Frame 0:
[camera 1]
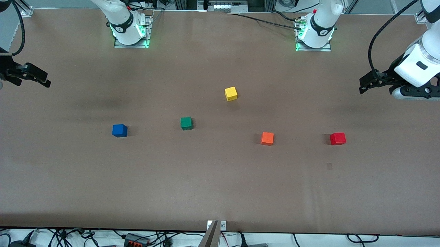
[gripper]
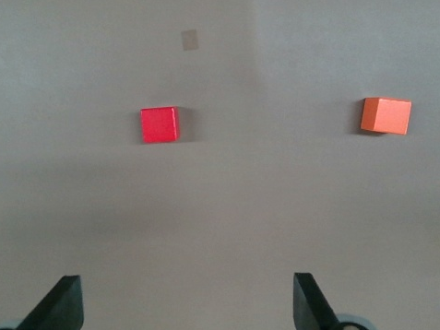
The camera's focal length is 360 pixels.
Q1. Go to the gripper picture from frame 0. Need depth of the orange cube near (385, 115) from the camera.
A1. ~51 cm

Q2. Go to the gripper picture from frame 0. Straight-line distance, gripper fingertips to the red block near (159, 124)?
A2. ~37 cm

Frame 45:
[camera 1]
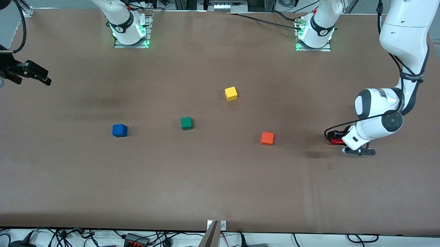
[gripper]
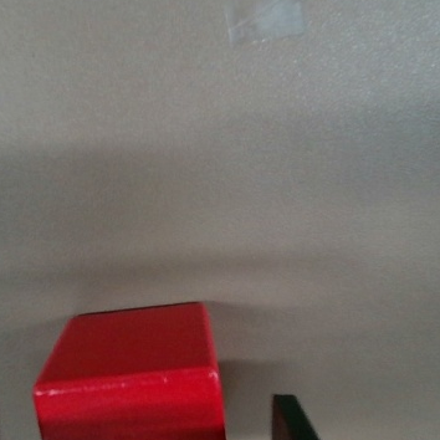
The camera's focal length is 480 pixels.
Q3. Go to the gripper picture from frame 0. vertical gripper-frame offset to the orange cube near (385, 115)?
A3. up: 8 cm

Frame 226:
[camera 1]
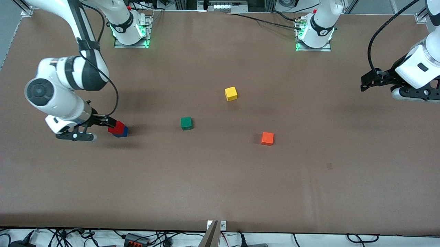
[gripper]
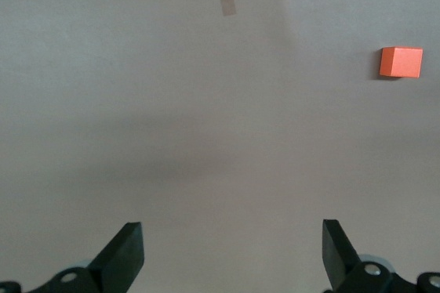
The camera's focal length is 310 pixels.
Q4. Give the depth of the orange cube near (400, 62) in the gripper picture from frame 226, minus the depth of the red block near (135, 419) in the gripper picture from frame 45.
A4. 38 cm

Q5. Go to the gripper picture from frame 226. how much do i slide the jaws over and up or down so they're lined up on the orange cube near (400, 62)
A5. right: 25 cm / up: 11 cm

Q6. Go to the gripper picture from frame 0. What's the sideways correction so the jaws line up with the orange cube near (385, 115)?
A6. right: 26 cm

